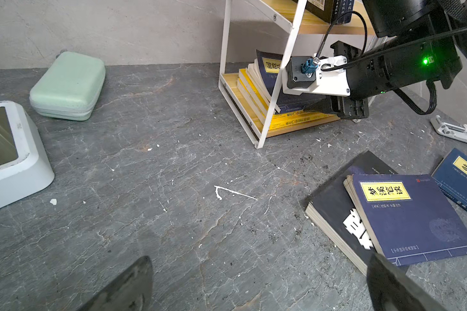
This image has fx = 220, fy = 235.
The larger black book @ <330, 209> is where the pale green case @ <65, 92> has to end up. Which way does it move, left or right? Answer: Right
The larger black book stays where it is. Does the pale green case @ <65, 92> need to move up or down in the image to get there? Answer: Down
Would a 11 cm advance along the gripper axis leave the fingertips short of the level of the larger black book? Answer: Yes
